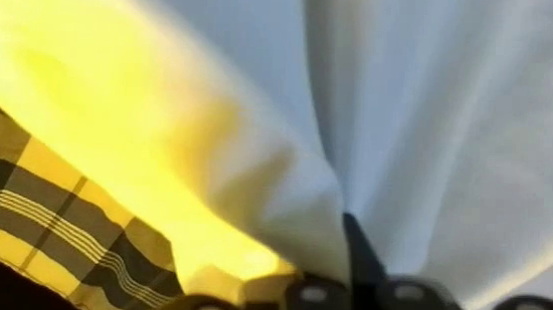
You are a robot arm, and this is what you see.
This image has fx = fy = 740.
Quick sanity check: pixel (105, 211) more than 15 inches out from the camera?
yes
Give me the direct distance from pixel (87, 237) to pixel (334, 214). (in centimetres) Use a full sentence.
The segment joining pixel (87, 237) and pixel (334, 214) has a length of 83.0 centimetres.
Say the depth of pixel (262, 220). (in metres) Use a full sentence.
From the viewpoint of this photo, pixel (262, 220) is 0.146 metres away.
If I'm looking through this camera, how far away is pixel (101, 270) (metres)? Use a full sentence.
From the lens, pixel (101, 270) is about 0.969 metres away.
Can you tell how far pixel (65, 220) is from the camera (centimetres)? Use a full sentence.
From where the picture was taken, pixel (65, 220) is about 91.4 centimetres away.
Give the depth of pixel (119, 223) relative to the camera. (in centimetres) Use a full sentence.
The z-distance from the camera to pixel (119, 223) is 89.6 centimetres.
